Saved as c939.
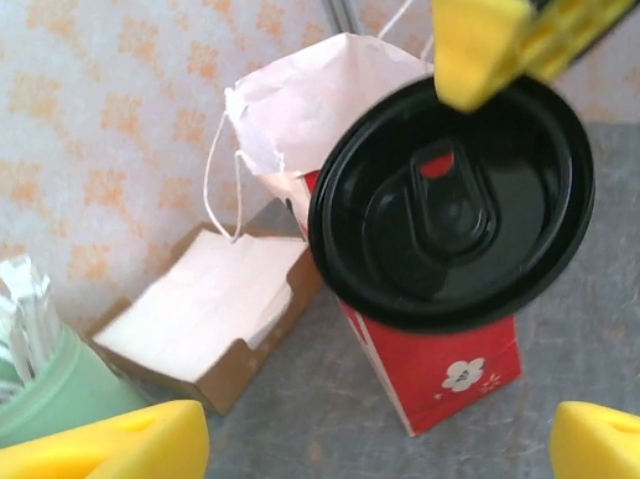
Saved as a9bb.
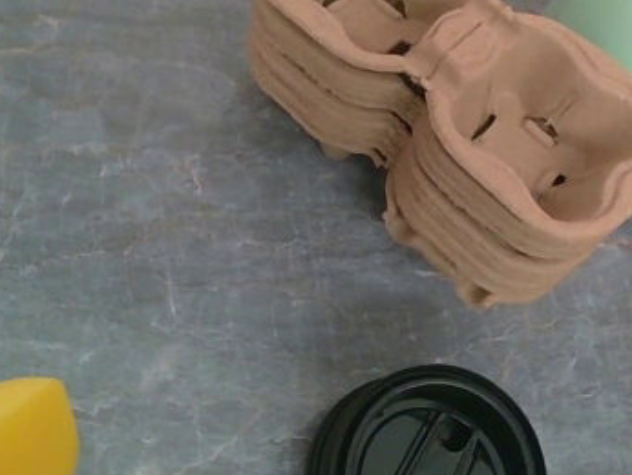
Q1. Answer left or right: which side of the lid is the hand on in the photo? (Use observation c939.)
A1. left

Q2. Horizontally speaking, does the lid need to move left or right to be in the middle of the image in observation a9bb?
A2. left

